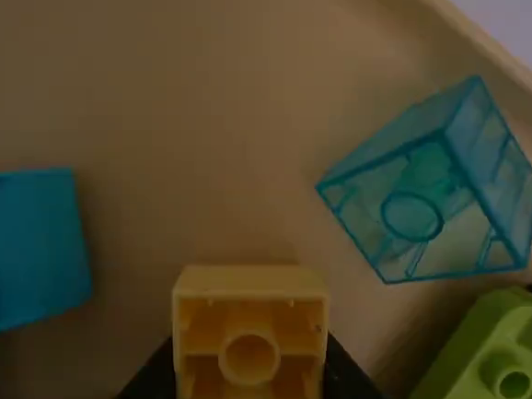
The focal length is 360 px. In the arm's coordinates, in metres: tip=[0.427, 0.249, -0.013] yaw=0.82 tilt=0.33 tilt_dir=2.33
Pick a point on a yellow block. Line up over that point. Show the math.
Yellow block: at (249, 351)
Where the gripper would land: (249, 352)
Offset right in the picture ≈ 0.000 m
Offset up in the picture ≈ 0.011 m
Picture right, in the arm's axes = (cos(yaw), sin(yaw)) = (cos(0.82), sin(0.82)) = (0.682, 0.731)
Picture up, in the arm's axes = (-sin(yaw), cos(yaw)) = (-0.731, 0.682)
Move = offset right * picture right + offset up * picture up = 0.000 * (0.682, 0.731) + 0.011 * (-0.731, 0.682) = (-0.008, 0.008) m
Goal = tip + move = (0.427, 0.249) + (-0.008, 0.008) = (0.419, 0.257) m
Distance to move = sqrt((-0.008)^2 + 0.008^2) = 0.011 m
Lined up before moving (within 0.02 m)? 0.011 < 0.02, so yes
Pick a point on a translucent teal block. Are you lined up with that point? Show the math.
Translucent teal block: at (433, 194)
Where the gripper would land: (249, 352)
Offset right in the picture ≈ 0.040 m
Offset up in the picture ≈ 0.042 m
Picture right, in the arm's axes = (cos(yaw), sin(yaw)) = (cos(0.82), sin(0.82)) = (0.682, 0.731)
Picture up, in the arm's axes = (-sin(yaw), cos(yaw)) = (-0.731, 0.682)
Move = offset right * picture right + offset up * picture up = 0.040 * (0.682, 0.731) + 0.042 * (-0.731, 0.682) = (-0.003, 0.058) m
Goal = tip + move = (0.427, 0.249) + (-0.003, 0.058) = (0.424, 0.307) m
Distance to move = sqrt((-0.003)^2 + 0.058^2) = 0.058 m
Lined up (within 0.02 m)? 0.058 >= 0.02, so no
